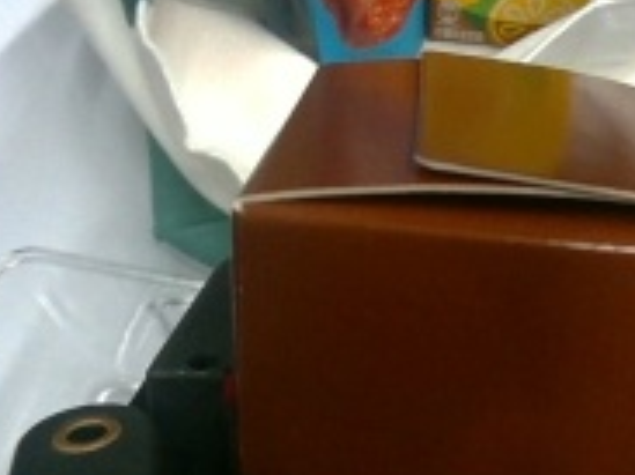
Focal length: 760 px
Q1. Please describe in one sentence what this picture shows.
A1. A glossy brown box fills much of the view beside a black mechanical part, with white material, clear plastic and parts of other colourful packages around and behind it.

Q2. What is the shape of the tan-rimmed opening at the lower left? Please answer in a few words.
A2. Round, appearing as an oval

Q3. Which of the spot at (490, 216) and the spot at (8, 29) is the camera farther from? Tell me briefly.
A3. The spot at (8, 29) is further away.

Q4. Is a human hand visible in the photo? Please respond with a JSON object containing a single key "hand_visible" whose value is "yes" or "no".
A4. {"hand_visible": "no"}

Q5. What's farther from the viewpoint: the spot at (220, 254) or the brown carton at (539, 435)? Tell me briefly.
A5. It would be the spot at (220, 254).

